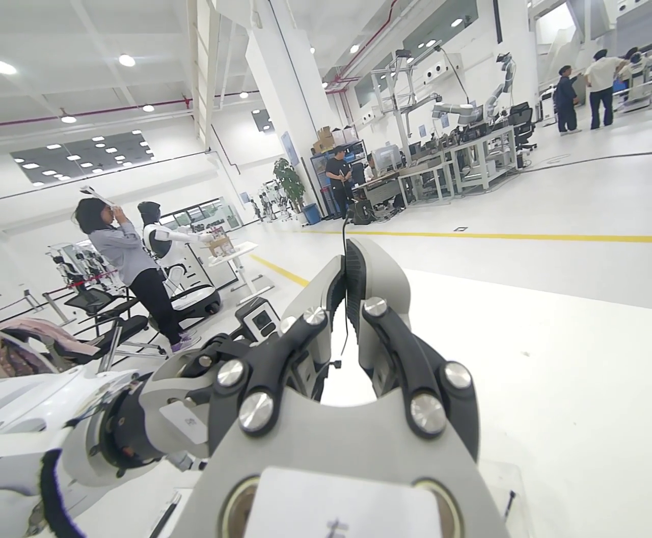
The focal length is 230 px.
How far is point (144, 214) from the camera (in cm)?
238.4
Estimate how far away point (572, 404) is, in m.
0.287
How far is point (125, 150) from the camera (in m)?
5.604
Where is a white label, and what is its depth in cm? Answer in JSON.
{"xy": [293, 503], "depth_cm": 4.4}
